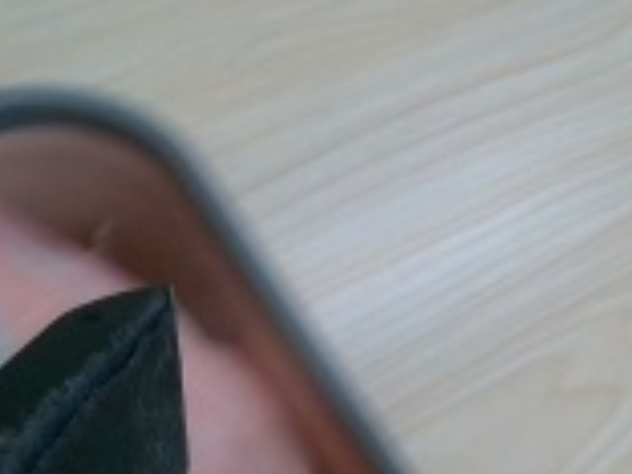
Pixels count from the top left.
Camera distance of the point at 382,151, in centimetres?
=> 33.5cm
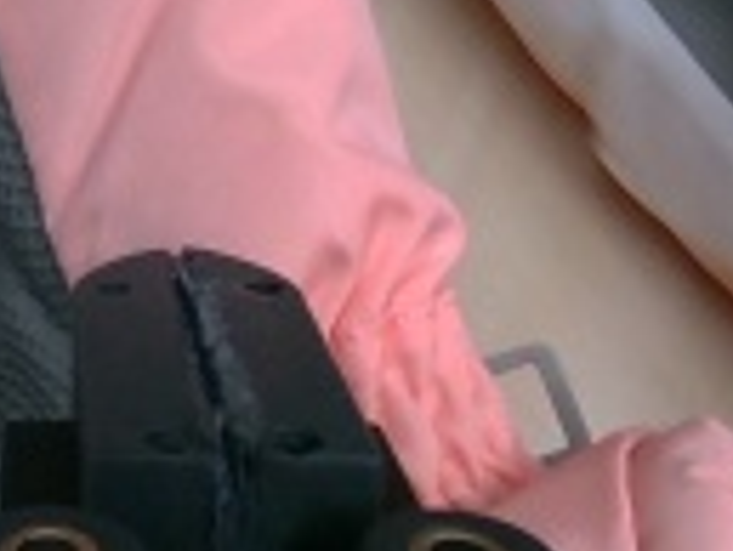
Camera distance of the point at 65,150, in centimetres?
=> 13.1cm
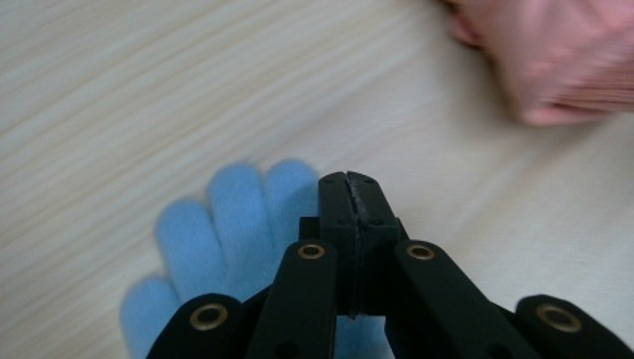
Camera distance of the point at 355,244, in centimetres?
=> 7.6cm
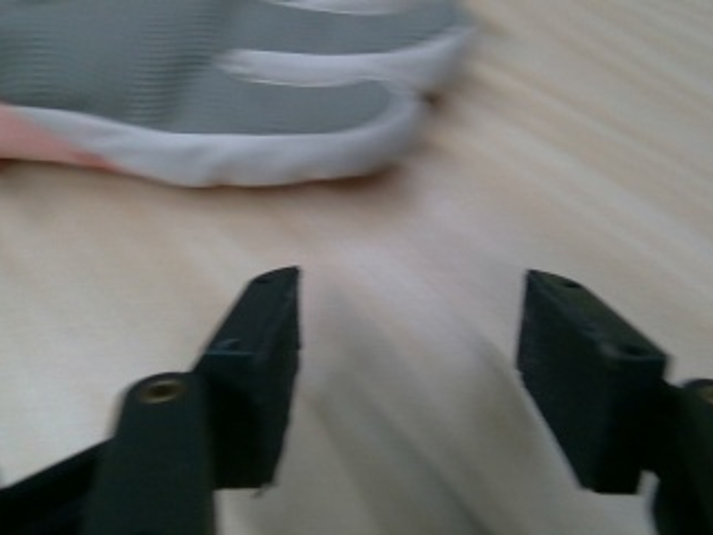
Camera distance of the point at 81,324, in centimetres?
=> 12.6cm
